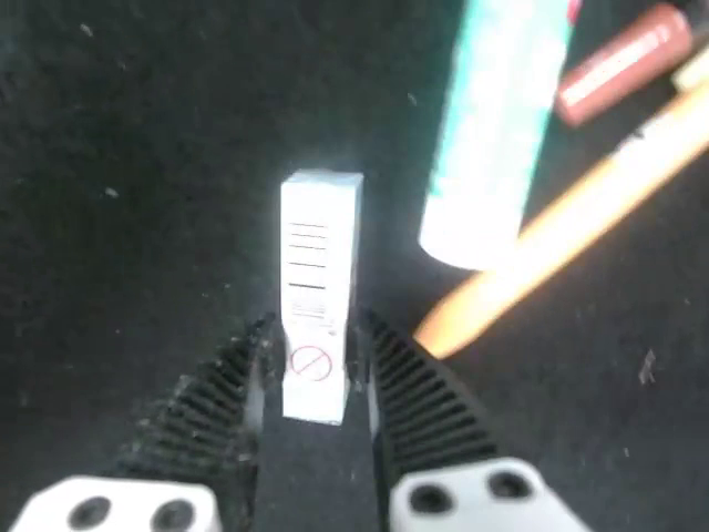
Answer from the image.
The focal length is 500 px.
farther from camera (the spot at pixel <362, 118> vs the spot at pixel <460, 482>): spot at pixel <362, 118>
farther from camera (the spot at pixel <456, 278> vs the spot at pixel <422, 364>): spot at pixel <456, 278>
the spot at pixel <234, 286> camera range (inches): 5.2
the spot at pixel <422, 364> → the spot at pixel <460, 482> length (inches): 1.3
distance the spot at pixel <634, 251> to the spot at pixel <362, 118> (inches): 3.0
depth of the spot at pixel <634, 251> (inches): 5.1
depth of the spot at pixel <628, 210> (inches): 4.9
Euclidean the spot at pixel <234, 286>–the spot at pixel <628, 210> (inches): 4.0
